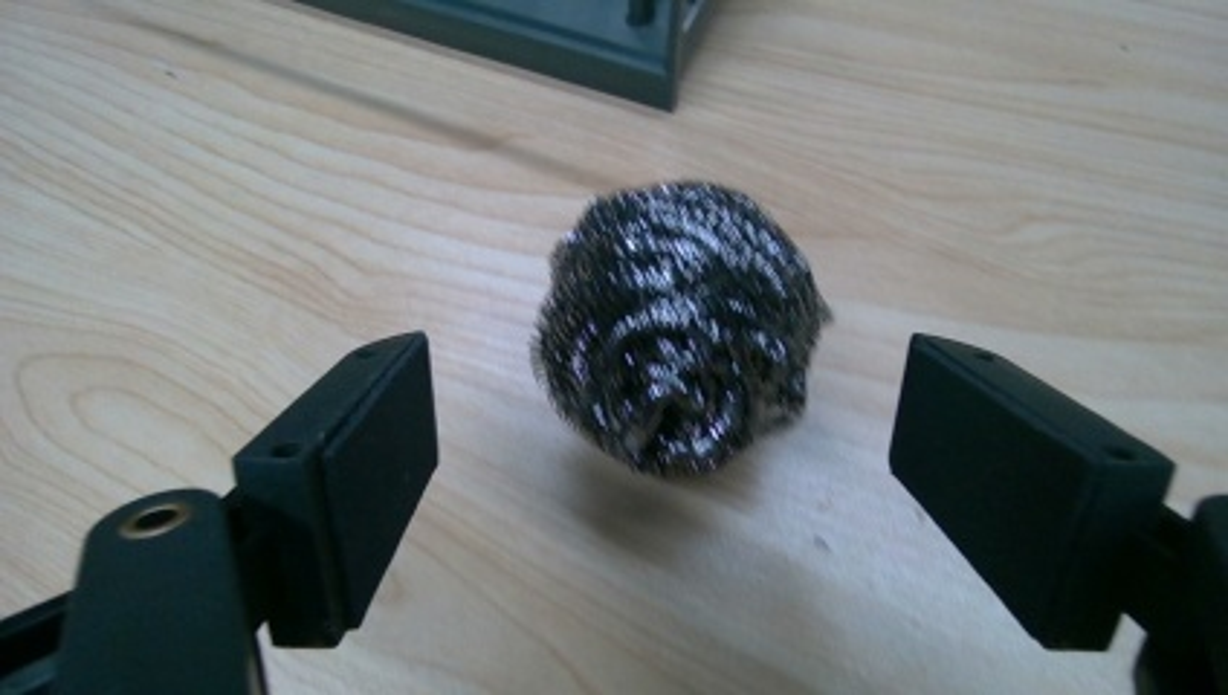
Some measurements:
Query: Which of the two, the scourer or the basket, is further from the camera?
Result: the basket
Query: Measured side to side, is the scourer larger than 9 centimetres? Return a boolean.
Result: false
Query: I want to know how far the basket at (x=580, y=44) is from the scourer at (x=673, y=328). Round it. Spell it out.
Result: fourteen centimetres
